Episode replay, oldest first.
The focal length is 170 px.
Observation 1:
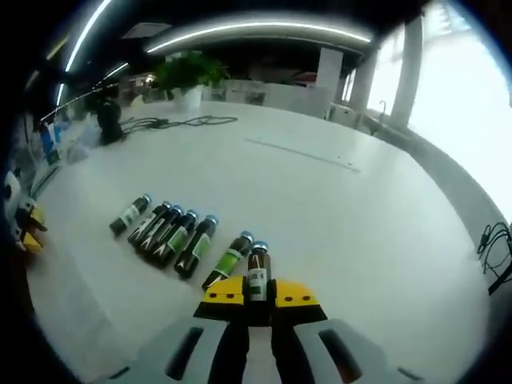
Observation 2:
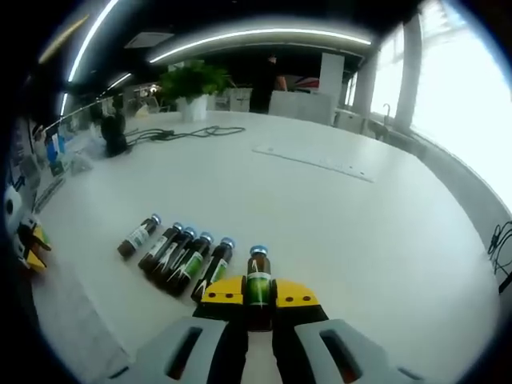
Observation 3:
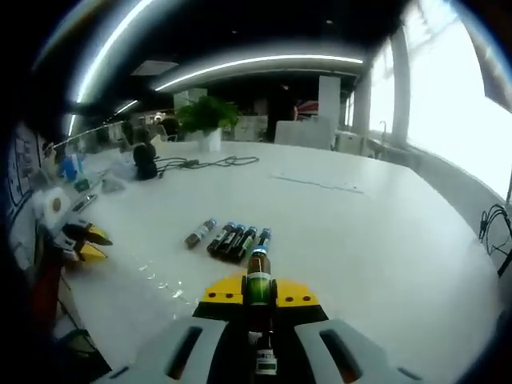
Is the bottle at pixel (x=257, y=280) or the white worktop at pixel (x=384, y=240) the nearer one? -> The bottle
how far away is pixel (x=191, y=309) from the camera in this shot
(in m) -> 0.149m
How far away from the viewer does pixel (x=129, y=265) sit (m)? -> 0.187m
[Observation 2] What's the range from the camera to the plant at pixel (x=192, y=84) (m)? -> 0.571m
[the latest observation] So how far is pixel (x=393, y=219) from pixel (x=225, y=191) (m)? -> 0.422m
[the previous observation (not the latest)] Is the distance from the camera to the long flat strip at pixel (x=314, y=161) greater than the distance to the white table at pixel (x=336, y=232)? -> Yes
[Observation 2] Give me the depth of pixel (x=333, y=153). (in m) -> 0.438m
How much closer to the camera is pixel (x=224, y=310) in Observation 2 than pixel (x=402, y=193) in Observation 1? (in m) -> 0.236m
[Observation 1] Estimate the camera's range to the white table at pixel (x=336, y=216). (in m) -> 0.217m
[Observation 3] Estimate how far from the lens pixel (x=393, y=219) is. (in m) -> 0.309m
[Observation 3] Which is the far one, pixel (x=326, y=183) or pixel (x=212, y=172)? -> Pixel (x=212, y=172)
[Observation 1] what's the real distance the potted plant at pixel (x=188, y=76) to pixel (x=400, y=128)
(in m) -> 2.216m
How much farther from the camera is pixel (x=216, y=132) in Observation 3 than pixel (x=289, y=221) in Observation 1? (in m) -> 0.676m
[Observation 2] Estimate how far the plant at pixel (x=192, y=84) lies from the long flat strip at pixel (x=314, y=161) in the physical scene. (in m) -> 0.629m
